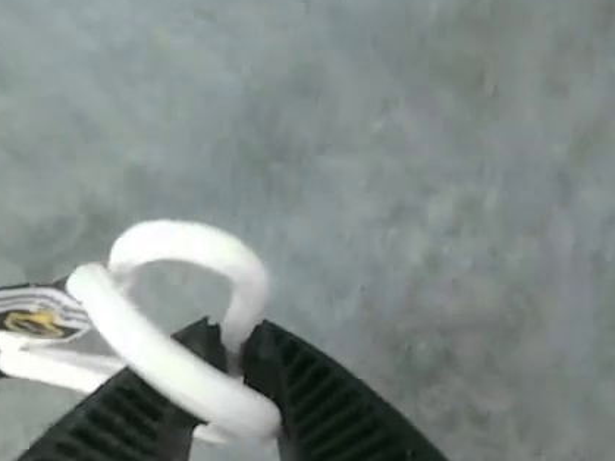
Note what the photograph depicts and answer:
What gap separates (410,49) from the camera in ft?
0.654

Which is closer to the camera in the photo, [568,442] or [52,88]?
[52,88]

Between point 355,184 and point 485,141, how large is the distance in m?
0.041

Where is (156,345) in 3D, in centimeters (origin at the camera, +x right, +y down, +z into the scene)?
(-2.5, 1.9, 11.1)

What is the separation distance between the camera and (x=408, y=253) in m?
0.215

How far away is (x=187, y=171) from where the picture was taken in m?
0.201

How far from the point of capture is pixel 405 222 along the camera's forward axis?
21.2cm

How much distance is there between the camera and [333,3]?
19.4cm

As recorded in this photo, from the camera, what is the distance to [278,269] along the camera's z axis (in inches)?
8.34

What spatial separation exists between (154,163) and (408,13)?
0.283 feet

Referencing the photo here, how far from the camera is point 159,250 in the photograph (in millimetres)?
124

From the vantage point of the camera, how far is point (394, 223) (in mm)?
212

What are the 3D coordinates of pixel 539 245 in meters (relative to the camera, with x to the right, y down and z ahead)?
(0.075, 0.005, 0.219)

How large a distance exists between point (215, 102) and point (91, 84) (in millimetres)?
36

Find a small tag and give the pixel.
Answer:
(11, 313)

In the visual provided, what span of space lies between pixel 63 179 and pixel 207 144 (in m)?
0.045

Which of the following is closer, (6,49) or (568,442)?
(6,49)
